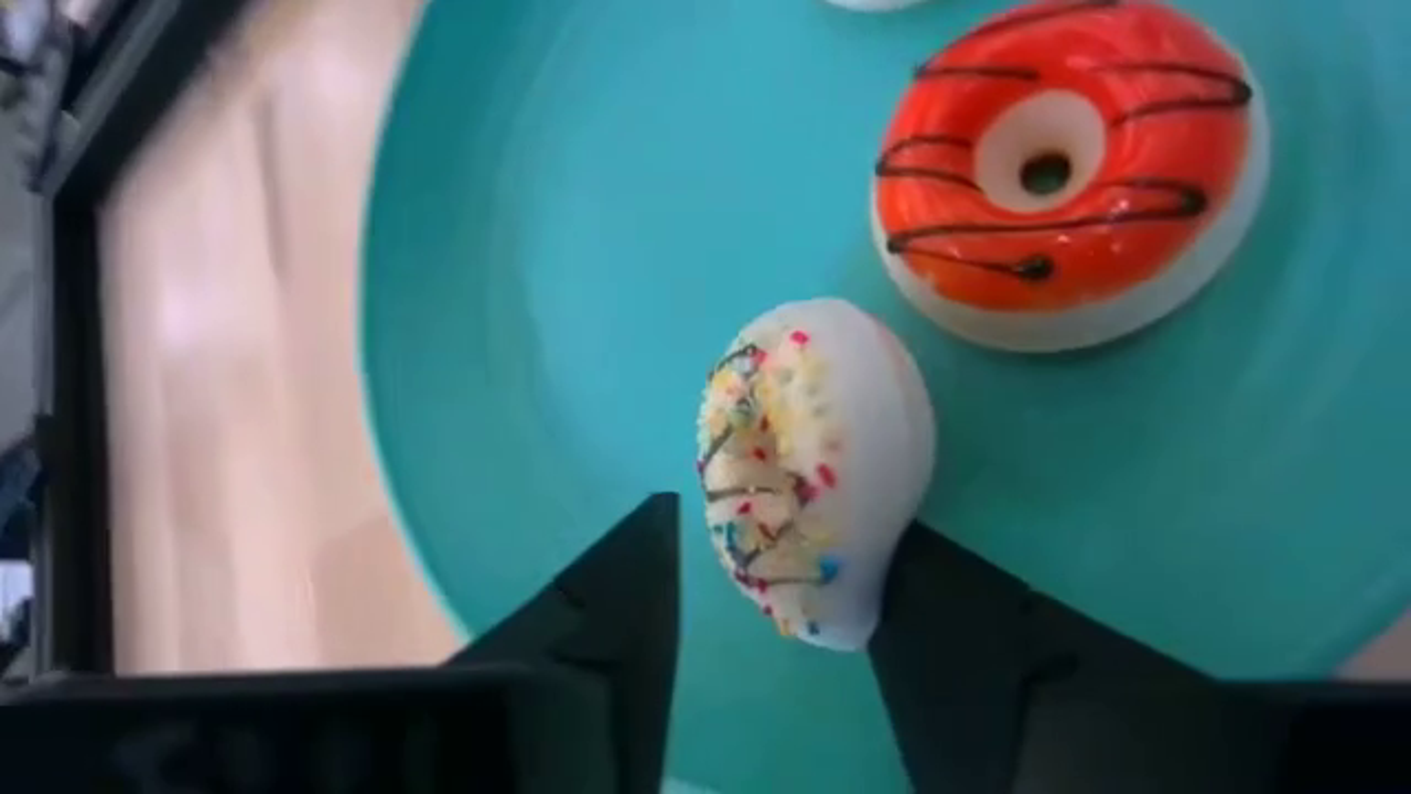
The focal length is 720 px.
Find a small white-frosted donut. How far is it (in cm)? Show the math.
Position in the image: (808, 475)
Opposite edges: (754, 602), (862, 312)
Size in pixels = sqrt((862 - 754)^2 + (602 - 312)^2) = 309 px
Actual size: about 4.0 cm
Depth = focal length * actual size / size in pixels = 720 * 4.0 / 309 = 9.3 cm
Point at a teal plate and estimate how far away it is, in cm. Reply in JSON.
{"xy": [552, 334], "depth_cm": 16.4}
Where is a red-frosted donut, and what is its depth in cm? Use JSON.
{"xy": [1059, 166], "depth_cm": 10.1}
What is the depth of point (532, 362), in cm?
16.5
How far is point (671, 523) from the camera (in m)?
0.094
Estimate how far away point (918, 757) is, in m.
0.083
